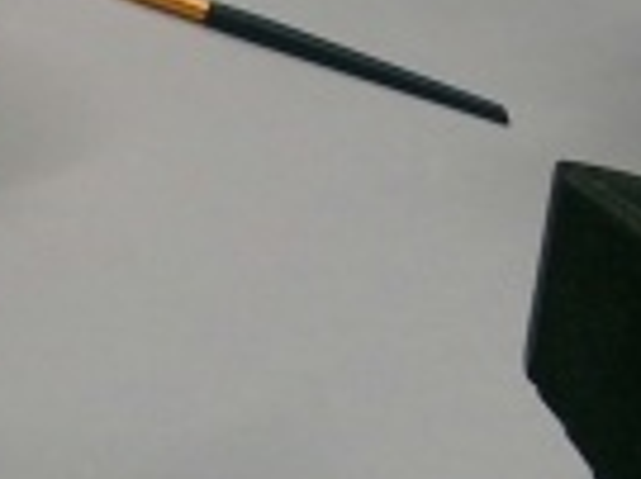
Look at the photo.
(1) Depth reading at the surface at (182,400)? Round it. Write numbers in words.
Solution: twenty-two centimetres
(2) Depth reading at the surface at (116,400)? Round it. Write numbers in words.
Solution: twenty-two centimetres
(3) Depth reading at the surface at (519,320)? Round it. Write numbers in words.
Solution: twenty-nine centimetres
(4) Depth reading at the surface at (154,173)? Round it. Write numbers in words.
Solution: twenty-eight centimetres
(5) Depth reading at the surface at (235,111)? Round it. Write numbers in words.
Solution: thirty-one centimetres
